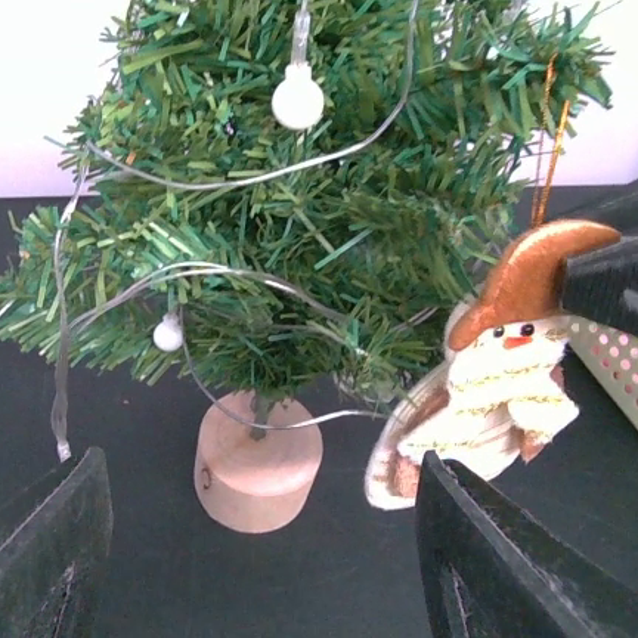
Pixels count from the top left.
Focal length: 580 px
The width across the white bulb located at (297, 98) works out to 1.5 cm.
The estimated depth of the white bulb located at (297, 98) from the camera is 16.8 cm.
